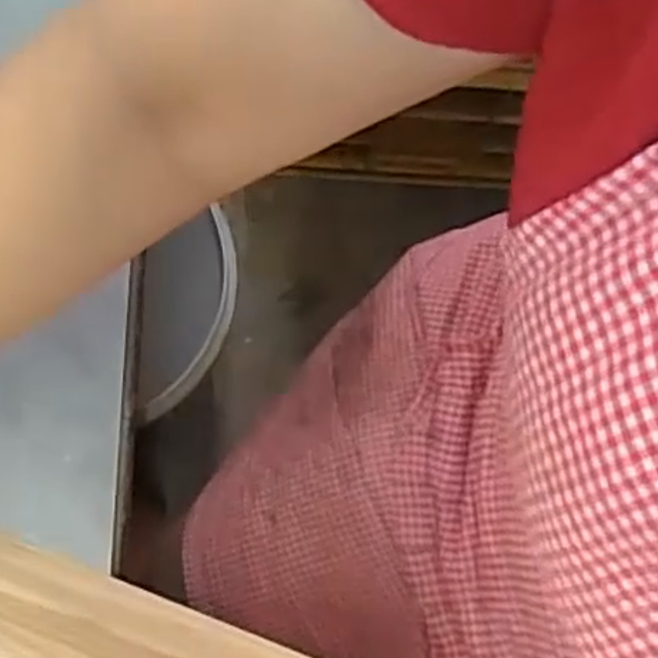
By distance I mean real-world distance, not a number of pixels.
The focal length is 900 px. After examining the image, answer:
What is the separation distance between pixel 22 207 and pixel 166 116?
0.054m

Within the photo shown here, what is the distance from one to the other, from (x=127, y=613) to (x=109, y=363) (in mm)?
101

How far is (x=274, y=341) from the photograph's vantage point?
109.5cm

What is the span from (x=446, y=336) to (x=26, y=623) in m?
0.241

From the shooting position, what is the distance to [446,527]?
472mm

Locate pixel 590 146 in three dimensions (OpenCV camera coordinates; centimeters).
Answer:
(5.3, -3.9, 19.4)

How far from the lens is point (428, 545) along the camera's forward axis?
19.31 inches

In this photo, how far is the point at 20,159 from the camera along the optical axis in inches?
10.05

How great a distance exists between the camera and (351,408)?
52.0cm

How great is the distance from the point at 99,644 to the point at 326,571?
180 millimetres

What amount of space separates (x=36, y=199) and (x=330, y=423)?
28.9cm

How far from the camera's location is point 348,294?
3.626ft

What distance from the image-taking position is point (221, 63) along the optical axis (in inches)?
9.54

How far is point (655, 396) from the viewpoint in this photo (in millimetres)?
186

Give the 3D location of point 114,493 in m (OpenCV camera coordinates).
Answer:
(-0.093, 0.070, 0.393)

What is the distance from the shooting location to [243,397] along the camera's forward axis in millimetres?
1102

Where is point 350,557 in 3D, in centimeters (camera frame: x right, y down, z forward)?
(0.9, 11.9, 51.5)
